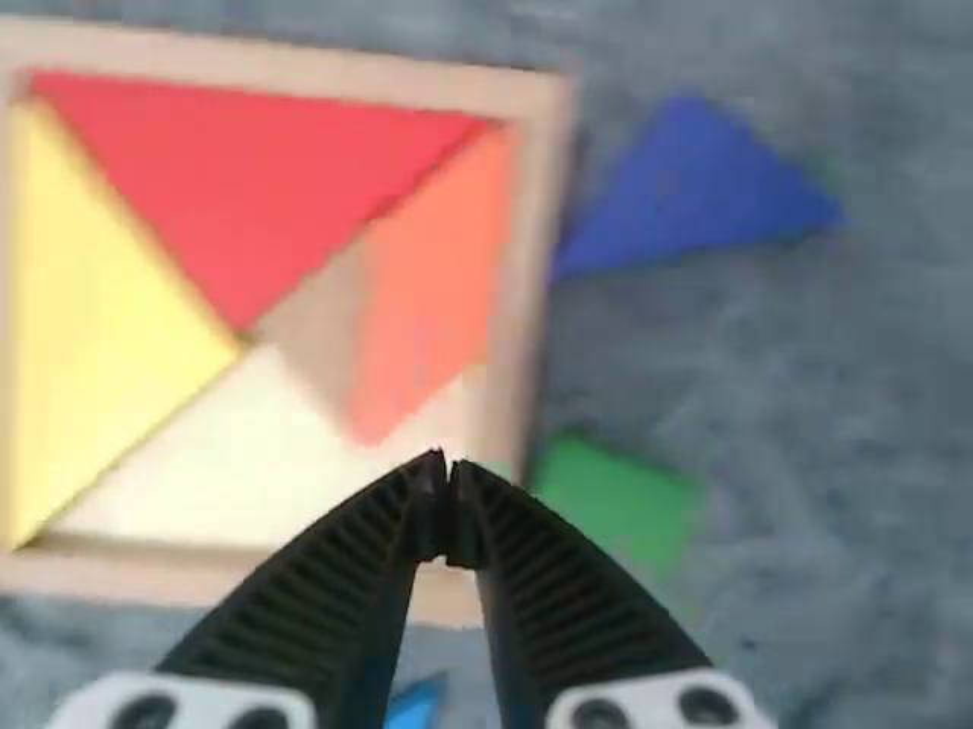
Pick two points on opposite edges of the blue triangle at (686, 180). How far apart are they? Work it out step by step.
Real size ≈ 3.3 cm
Edge pixels: (673, 98), (698, 247)
Size in the image = √((698 − 673)² + (247 − 98)²) = 151 px
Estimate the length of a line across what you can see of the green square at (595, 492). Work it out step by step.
Real size ≈ 4.1 cm
Edge pixels: (536, 463), (686, 538)
Size in the image = √((686 − 536)² + (538 − 463)²) = 168 px
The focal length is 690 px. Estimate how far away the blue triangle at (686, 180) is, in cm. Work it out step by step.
Depth = focal length × real size ÷ size in the image = 690 × 3.3 ÷ 151 = 15.1 cm
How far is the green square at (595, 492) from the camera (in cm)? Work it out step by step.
Depth = focal length × real size ÷ size in the image = 690 × 4.1 ÷ 168 = 16.8 cm
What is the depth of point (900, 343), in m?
0.160
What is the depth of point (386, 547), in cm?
10.2
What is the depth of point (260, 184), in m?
0.154
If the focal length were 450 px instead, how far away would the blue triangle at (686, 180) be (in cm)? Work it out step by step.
Depth = focal length × real size ÷ size in the image = 450 × 3.3 ÷ 151 = 9.8 cm
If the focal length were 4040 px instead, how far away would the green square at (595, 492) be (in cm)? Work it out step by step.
Depth = focal length × real size ÷ size in the image = 4040 × 4.1 ÷ 168 = 98.6 cm
